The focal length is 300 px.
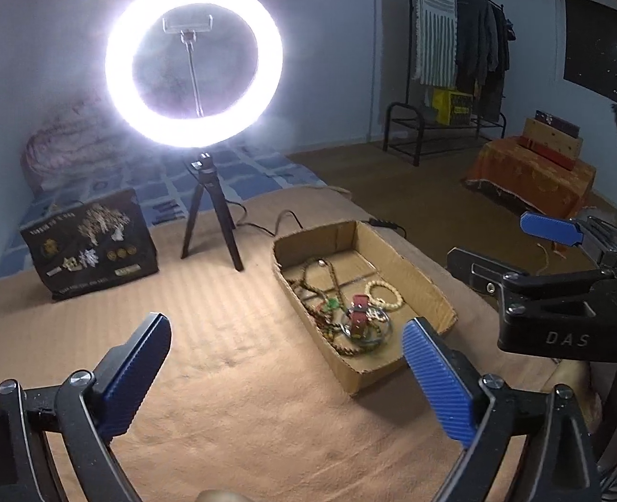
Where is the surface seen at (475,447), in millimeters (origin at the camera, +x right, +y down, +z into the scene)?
(41, 47, 50)

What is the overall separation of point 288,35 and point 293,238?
1.640 m

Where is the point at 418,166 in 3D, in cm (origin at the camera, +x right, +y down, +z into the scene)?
(75.2, -55.7, 183.8)

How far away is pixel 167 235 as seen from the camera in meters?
0.579

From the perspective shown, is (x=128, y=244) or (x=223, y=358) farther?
(x=128, y=244)

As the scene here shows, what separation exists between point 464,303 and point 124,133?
1218mm

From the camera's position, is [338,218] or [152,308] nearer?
[152,308]

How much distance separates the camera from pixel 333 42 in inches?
64.24

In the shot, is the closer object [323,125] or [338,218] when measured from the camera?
[338,218]

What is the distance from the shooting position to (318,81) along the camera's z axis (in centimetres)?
176.0

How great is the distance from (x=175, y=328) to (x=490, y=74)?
8.732 ft

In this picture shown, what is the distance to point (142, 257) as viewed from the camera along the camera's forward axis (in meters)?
0.463

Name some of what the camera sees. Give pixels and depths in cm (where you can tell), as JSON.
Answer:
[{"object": "black tripod", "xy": [222, 211], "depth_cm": 48.1}, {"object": "red-strap watch", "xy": [359, 312], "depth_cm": 35.6}, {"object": "shallow cardboard box", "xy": [424, 283], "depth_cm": 40.5}, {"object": "cream bead bracelet", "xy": [386, 296]}, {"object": "black printed bag", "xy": [89, 245], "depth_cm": 41.0}]

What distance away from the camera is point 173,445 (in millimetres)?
255

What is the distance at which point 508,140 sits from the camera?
1518 mm

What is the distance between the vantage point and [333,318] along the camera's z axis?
0.420 meters

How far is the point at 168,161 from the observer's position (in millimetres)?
992

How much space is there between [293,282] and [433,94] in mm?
2150
